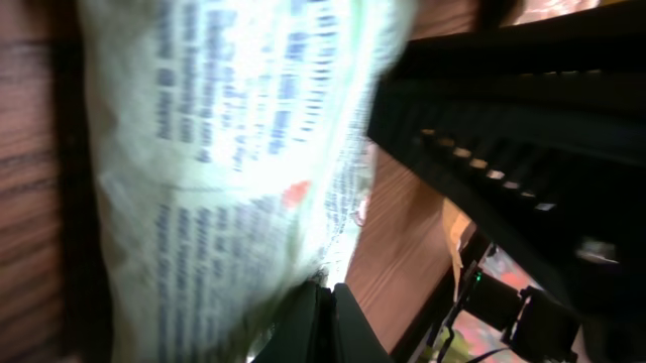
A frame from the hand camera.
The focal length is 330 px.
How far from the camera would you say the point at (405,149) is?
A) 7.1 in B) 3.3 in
B
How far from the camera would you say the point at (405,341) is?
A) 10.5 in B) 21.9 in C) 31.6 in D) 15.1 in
D
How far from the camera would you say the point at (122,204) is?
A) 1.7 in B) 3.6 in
A
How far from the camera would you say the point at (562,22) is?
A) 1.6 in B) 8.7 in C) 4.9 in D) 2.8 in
D
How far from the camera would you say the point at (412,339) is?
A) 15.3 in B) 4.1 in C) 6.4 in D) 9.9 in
A
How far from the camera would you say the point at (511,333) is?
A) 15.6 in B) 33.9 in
A
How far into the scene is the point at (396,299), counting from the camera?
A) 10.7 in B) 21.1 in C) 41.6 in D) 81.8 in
A
